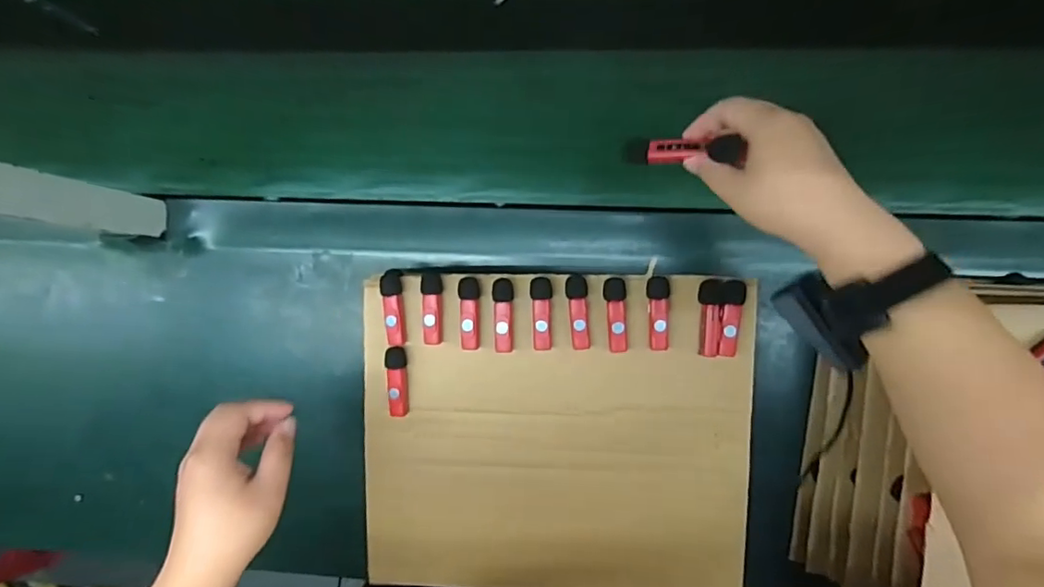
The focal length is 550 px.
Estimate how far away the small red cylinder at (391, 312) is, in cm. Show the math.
Opposite edges: (390, 270), (394, 346)
Actual span parallel to the image plane ≈ 6.9 cm
Apparent span = √((394 − 390)² + (346 − 270)²) = 76 px
Distance from the camera = focal length × actual span / apparent span = 550 × 6.9 / 76 = 49.9 cm
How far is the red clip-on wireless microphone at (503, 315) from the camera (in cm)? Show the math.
Opposite edges: (502, 277), (502, 353)
Actual span parallel to the image plane ≈ 6.8 cm
Apparent span = 353 − 277 = 76 px
Distance from the camera = focal length × actual span / apparent span = 550 × 6.8 / 76 = 49.2 cm
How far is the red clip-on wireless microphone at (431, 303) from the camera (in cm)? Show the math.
Opposite edges: (431, 271), (431, 345)
Actual span parallel to the image plane ≈ 6.7 cm
Apparent span = 345 − 271 = 74 px
Distance from the camera = focal length × actual span / apparent span = 550 × 6.7 / 74 = 49.8 cm
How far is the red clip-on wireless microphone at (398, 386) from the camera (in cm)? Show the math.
Opposite edges: (395, 346), (398, 417)
Actual span parallel to the image plane ≈ 6.6 cm
Apparent span = √((398 − 395)² + (417 − 346)²) = 71 px
Distance from the camera = focal length × actual span / apparent span = 550 × 6.6 / 71 = 51.1 cm
